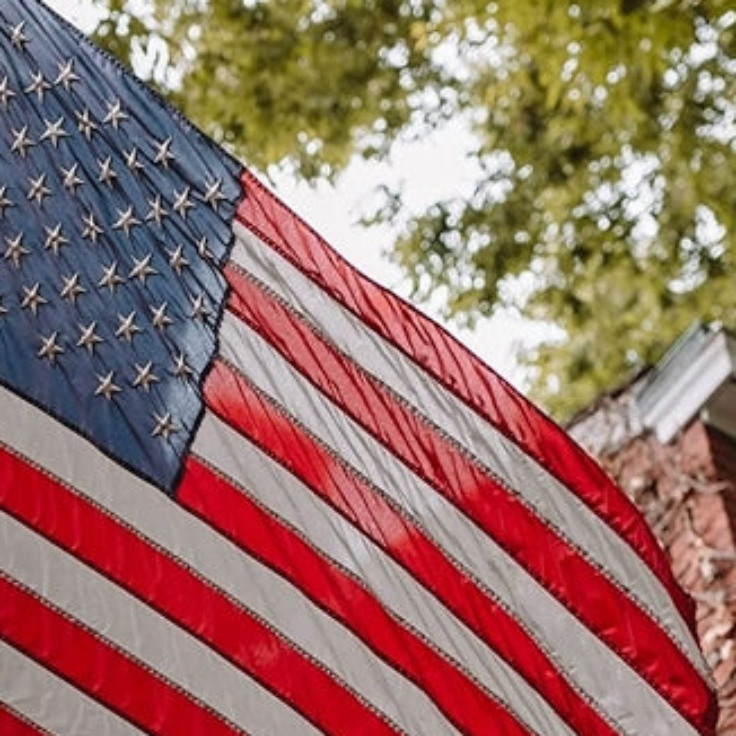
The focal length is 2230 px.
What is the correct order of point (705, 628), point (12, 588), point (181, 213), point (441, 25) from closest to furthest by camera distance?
point (12, 588) → point (181, 213) → point (705, 628) → point (441, 25)

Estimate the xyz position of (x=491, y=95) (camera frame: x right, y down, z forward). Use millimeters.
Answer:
(726, -1604, 13523)

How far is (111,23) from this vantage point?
12.5 meters

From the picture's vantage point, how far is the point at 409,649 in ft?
16.2

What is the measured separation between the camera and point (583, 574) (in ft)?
17.9

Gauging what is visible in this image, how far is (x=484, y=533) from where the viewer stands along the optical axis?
532cm

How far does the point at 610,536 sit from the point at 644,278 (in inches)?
354

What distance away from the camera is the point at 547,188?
14.2 m

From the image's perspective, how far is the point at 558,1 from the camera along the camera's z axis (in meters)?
11.8

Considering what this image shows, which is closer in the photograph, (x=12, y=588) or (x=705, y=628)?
(x=12, y=588)

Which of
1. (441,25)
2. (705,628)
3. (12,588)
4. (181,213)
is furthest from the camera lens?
(441,25)

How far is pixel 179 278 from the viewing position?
16.4 ft

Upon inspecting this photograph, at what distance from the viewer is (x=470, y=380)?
562 cm

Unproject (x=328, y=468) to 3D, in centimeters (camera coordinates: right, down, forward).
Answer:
(-9, 23, 503)

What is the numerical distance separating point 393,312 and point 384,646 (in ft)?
3.29

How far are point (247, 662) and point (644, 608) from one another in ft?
4.29

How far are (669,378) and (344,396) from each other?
558 centimetres

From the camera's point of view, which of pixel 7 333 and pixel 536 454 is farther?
pixel 536 454

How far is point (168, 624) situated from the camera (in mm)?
4517

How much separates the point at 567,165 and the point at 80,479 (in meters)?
10.0

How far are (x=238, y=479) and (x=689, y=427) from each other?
233 inches

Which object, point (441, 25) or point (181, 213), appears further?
point (441, 25)

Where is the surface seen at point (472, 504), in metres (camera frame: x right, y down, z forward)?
(0.25, 0.33, 5.33)
